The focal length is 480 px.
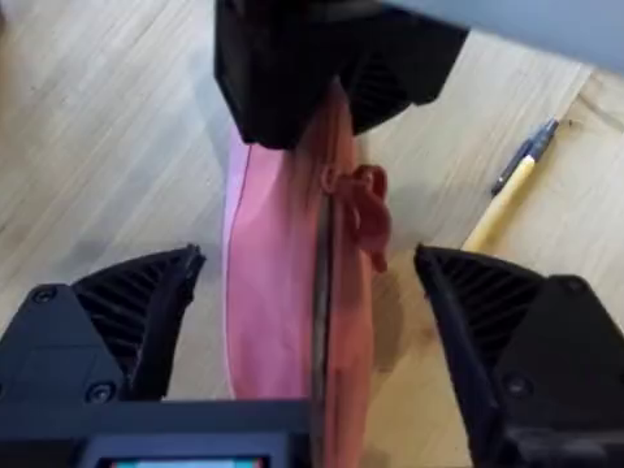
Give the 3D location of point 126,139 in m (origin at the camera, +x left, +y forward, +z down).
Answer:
(0.110, 0.279, -0.056)

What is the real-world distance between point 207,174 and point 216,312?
8.4 centimetres

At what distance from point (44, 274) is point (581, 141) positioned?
35.7 centimetres

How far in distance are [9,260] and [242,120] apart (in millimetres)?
181

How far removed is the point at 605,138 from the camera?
335 millimetres

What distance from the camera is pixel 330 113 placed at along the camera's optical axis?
0.20 metres

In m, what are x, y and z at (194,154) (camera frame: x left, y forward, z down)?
(0.071, 0.286, -0.048)

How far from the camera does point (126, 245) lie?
28.1 cm

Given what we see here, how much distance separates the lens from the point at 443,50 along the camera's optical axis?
180mm

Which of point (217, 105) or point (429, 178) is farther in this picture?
point (429, 178)

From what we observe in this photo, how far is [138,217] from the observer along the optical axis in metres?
0.28

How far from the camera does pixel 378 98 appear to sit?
0.21m

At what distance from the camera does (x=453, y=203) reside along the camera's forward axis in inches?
12.44

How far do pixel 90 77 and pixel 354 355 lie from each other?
21.6cm

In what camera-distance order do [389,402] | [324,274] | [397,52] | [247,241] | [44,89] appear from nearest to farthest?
[397,52] → [324,274] → [247,241] → [44,89] → [389,402]

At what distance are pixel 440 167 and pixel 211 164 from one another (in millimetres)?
148

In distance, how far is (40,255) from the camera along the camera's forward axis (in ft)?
0.89

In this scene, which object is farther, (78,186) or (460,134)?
(460,134)

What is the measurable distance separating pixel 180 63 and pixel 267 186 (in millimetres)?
119

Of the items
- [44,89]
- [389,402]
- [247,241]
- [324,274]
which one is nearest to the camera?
[324,274]

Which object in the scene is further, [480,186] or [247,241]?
[480,186]

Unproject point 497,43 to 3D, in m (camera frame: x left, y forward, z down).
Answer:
(-0.124, 0.318, -0.128)

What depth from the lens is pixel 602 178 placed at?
0.34 meters
